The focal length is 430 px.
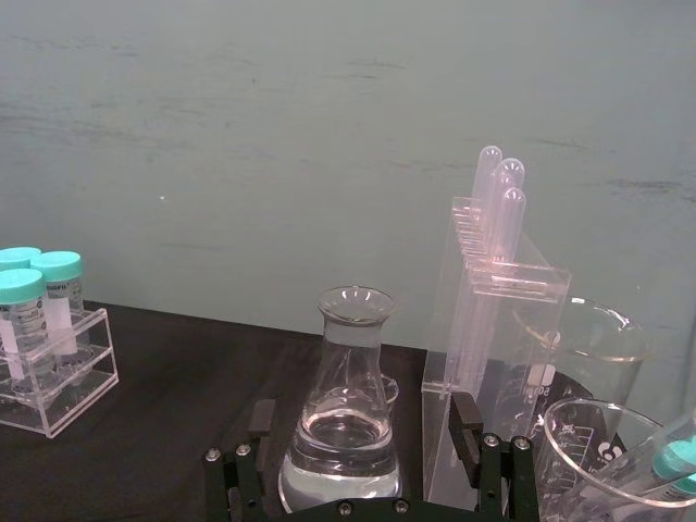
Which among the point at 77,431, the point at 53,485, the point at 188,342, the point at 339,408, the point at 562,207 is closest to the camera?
the point at 339,408

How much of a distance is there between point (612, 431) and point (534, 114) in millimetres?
471

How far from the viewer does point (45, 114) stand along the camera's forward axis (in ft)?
2.376

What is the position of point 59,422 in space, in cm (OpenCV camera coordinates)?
(-22.5, 12.6, 33.3)

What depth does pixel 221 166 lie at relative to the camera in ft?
2.331

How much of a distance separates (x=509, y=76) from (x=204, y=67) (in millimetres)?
449

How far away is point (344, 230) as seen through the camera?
2.356 feet

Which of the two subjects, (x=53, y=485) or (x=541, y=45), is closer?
(x=53, y=485)

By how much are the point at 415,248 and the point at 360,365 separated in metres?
0.486

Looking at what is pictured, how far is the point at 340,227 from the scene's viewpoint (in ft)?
2.352

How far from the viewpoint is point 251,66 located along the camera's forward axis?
25.14 inches

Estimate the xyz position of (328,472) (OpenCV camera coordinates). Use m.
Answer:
(-0.009, 0.117, 0.238)

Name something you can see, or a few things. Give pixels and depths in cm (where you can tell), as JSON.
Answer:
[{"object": "flask", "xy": [349, 420], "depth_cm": 24.6}, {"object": "tall acrylic stand", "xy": [488, 358]}]

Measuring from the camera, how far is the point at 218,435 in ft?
1.117

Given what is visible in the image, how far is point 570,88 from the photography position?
0.591 metres

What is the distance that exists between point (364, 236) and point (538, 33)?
14.94 inches

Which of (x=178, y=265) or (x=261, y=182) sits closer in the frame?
(x=261, y=182)

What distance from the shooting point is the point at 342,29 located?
1.973 ft
